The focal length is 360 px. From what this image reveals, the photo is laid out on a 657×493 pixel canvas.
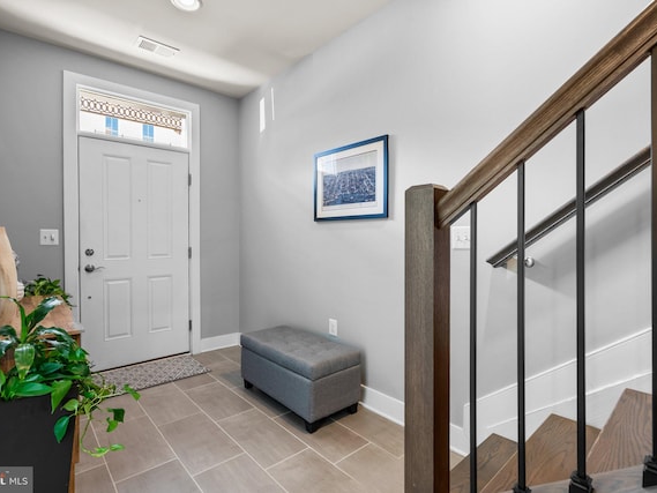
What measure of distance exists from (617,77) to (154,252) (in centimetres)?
340

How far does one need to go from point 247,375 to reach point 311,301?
2.40ft

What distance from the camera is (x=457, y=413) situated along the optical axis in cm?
201

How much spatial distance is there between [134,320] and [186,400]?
1.07 metres

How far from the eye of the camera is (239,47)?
284 centimetres

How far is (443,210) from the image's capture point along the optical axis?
93 cm

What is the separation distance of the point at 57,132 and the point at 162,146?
777mm

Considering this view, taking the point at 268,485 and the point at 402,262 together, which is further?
the point at 402,262

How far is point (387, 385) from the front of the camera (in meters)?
2.37

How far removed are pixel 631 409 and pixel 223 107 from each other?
379 centimetres

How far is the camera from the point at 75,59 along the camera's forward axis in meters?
2.88

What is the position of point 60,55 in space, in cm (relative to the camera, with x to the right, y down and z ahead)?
(-210, -149, 282)

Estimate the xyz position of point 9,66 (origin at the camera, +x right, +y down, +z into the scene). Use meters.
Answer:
(-2.33, -1.32, 2.63)

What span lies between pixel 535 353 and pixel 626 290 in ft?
1.48

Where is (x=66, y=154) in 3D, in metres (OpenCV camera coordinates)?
(-2.08, -0.73, 2.85)

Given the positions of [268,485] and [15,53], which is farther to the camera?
[15,53]

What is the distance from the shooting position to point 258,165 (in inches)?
140

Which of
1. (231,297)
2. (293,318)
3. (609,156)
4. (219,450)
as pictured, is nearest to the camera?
(609,156)

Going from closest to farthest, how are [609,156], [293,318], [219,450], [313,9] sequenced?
[609,156], [219,450], [313,9], [293,318]

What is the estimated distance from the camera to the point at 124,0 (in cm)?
229

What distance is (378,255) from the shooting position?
2424 mm

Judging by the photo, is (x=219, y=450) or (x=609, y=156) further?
(x=219, y=450)

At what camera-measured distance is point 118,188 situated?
3.10 m
